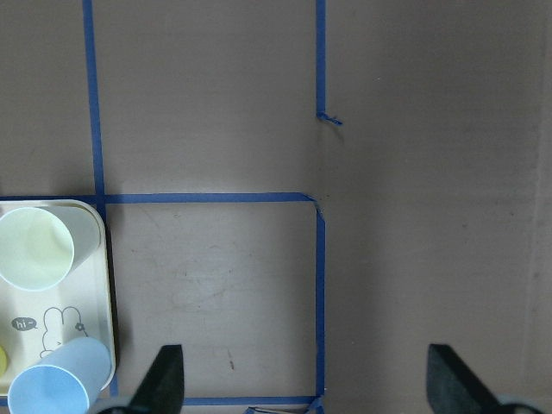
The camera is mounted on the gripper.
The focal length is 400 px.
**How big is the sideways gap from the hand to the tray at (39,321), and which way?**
For the tray: 28.6 centimetres left.

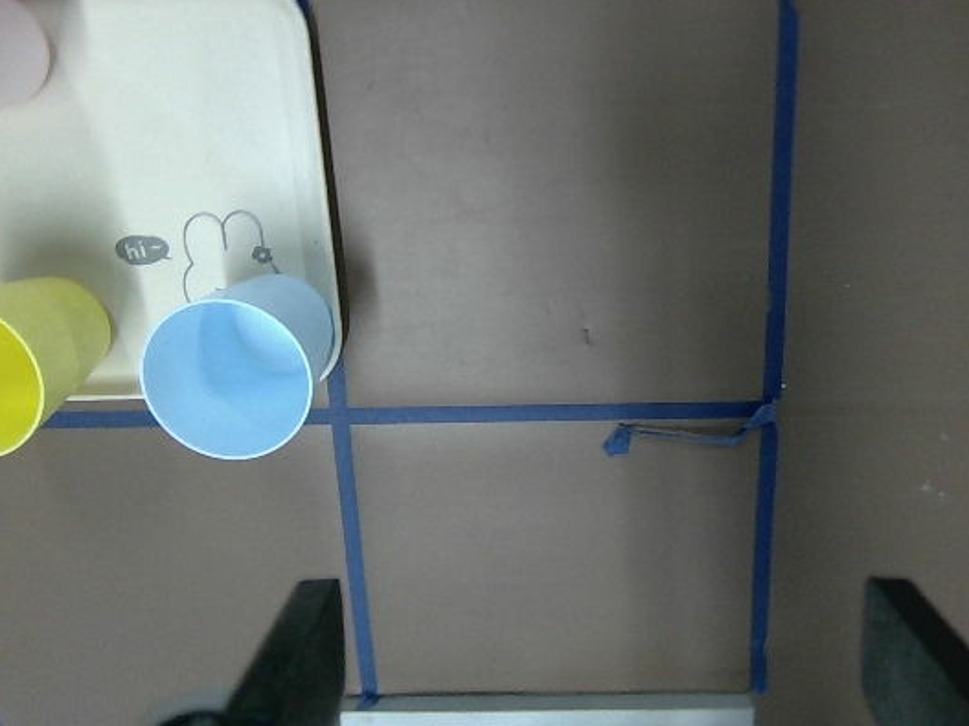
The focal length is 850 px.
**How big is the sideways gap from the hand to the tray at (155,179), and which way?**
For the tray: 21.5 centimetres left.

